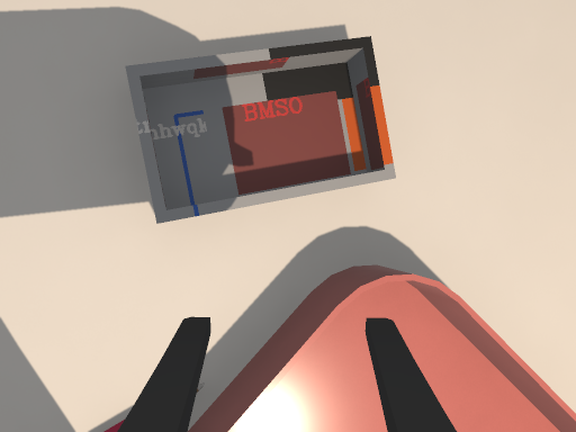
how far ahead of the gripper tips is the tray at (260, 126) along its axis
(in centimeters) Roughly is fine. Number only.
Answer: 11
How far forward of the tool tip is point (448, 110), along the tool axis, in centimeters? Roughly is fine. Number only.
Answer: 14
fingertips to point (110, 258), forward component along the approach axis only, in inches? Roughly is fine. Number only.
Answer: 3
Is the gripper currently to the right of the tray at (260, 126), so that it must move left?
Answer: Yes.
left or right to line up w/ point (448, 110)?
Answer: right
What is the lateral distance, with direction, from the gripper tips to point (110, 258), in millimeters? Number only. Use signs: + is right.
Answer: -74
